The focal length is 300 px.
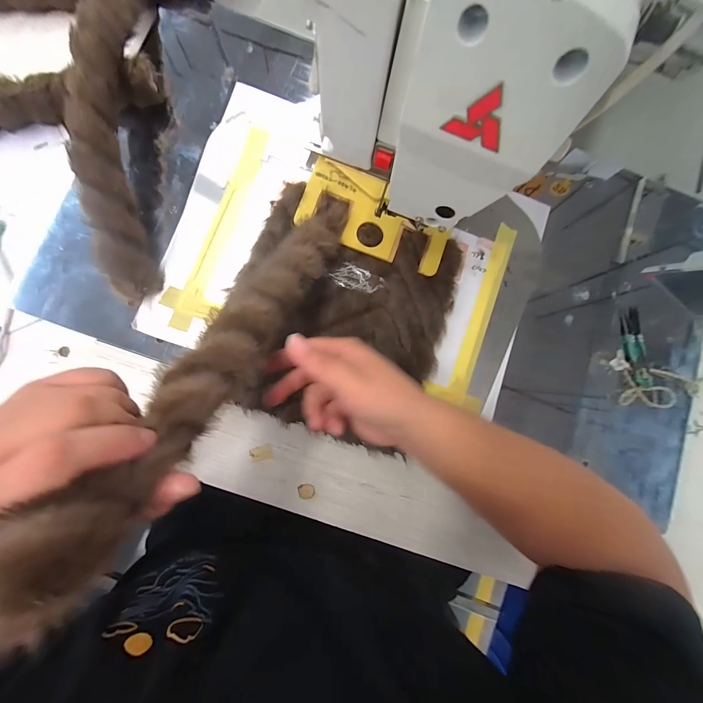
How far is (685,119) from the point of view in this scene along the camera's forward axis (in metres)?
0.493

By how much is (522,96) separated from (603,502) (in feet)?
1.046

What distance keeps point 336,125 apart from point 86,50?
306mm

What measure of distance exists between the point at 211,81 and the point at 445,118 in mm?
369

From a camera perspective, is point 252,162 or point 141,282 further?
point 252,162

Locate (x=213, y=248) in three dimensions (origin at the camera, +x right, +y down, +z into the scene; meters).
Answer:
(-0.163, -0.121, 0.357)

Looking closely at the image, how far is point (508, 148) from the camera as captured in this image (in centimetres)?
18.6

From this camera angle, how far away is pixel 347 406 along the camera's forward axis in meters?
0.238

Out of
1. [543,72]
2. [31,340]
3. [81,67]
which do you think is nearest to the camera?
[543,72]

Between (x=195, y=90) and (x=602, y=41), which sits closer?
(x=602, y=41)

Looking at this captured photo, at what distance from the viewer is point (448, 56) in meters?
0.153

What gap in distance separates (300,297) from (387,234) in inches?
5.92

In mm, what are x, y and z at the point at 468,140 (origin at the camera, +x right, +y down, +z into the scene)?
(73, -130, 187)

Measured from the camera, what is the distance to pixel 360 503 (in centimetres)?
36.3

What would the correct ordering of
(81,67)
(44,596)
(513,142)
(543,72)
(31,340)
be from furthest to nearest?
(31,340)
(81,67)
(513,142)
(543,72)
(44,596)

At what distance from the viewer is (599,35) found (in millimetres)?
131

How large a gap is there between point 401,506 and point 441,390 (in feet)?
0.487

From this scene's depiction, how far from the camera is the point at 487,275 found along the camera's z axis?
384 millimetres

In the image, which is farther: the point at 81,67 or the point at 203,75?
the point at 203,75

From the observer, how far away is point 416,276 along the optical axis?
0.366 metres

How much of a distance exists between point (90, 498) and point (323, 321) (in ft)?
0.816

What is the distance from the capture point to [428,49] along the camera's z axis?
0.154 metres

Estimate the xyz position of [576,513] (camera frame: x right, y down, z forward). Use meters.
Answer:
(0.201, 0.145, 0.270)
